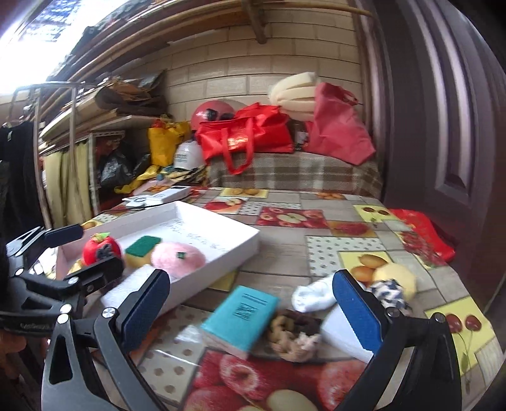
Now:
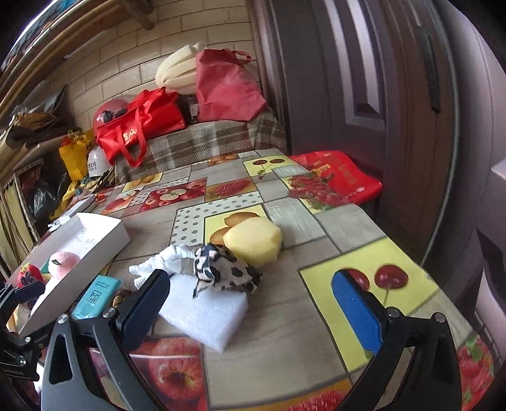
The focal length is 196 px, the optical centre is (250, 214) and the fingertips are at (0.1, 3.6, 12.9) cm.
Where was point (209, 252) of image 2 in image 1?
[397, 287]
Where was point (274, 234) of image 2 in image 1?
[414, 280]
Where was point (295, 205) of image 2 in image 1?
[412, 259]
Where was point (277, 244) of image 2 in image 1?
[415, 289]
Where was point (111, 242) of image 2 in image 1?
[244, 250]
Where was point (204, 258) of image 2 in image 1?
[396, 291]
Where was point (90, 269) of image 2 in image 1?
[214, 273]
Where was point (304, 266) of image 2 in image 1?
[426, 308]
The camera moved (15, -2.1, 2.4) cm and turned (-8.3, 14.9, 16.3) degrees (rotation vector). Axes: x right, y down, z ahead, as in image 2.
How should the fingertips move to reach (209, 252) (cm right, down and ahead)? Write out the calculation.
In image 1: (397, 287)
Lens distortion: too large to triangulate
Depth by eye ≈ 15.9 cm
Right of the camera = (x - centre x) · depth / focal length = (209 - 250) · 15.9 / 196 = -3.3 cm
Down from the camera = (y - centre y) · depth / focal length = (252 - 214) · 15.9 / 196 = 3.1 cm
From the fingertips = (right, down, depth) - fingertips = (-3.3, 3.1, 15.9) - (0.1, 3.6, 12.9) = (-3.4, -0.5, 3.0) cm
Would closing now pinch that exact spot? no
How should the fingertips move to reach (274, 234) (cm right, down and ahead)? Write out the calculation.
In image 1: (414, 280)
Lens distortion: too large to triangulate
Depth by eye ≈ 21.2 cm
Right of the camera = (x - centre x) · depth / focal length = (274 - 250) · 21.2 / 196 = 2.6 cm
Down from the camera = (y - centre y) · depth / focal length = (234 - 214) · 21.2 / 196 = 2.2 cm
From the fingertips = (right, down, depth) - fingertips = (2.6, 2.2, 21.2) - (0.1, 3.6, 12.9) = (2.5, -1.4, 8.3) cm
Would closing now pinch that exact spot? no
